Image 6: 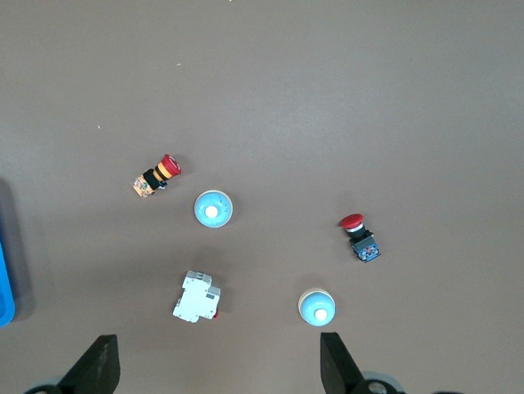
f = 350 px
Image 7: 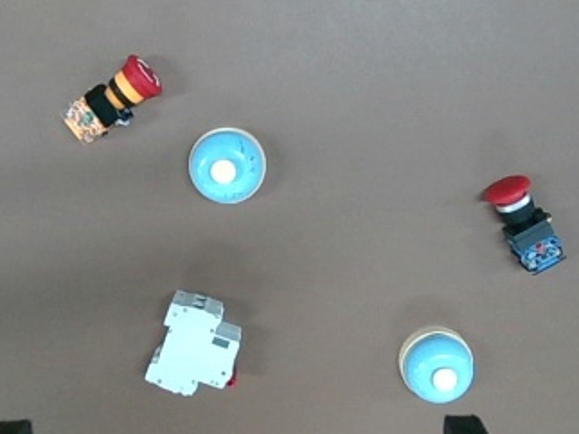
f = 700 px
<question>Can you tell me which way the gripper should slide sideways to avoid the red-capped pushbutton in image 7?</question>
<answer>left</answer>
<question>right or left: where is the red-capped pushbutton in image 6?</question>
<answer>right</answer>
